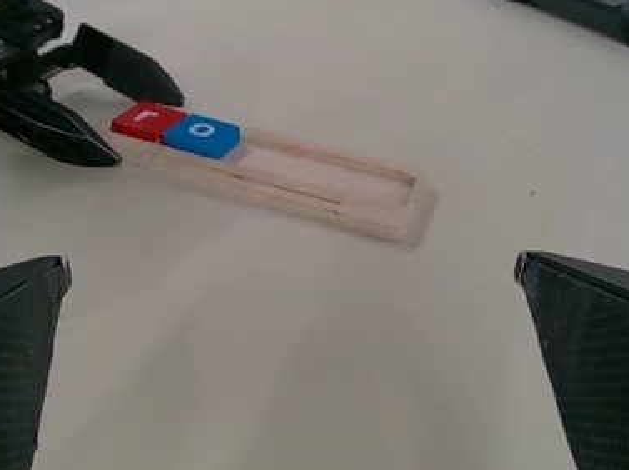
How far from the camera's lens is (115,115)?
0.360 metres

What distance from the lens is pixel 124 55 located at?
36.2 cm

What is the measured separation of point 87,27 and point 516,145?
0.251 metres

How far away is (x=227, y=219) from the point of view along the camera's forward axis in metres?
0.292

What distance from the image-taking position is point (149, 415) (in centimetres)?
19.5

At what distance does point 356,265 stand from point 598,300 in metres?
0.190

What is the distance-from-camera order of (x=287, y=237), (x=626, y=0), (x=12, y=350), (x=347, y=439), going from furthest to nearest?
(x=626, y=0) > (x=287, y=237) > (x=347, y=439) > (x=12, y=350)

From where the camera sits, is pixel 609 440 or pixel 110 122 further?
pixel 110 122

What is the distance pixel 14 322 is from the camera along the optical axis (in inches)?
3.07

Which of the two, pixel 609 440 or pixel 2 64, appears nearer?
pixel 609 440

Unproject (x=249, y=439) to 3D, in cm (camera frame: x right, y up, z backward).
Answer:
(-2.0, -6.1, -19.4)

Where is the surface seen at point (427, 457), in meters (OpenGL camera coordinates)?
(0.033, -0.066, -0.197)

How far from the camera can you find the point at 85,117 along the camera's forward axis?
35.3 centimetres

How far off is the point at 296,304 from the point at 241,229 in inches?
2.16

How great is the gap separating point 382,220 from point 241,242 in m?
0.068

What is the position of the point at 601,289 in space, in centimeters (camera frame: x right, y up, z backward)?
(3.5, -0.7, -8.3)

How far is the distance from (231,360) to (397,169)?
159 millimetres

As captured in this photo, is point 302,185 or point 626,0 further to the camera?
point 626,0

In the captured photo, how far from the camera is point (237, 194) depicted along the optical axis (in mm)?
311

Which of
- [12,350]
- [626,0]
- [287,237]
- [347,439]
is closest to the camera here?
[12,350]

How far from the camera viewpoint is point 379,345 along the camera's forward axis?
9.20 inches

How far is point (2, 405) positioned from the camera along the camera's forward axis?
0.074 meters

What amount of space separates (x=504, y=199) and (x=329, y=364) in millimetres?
153
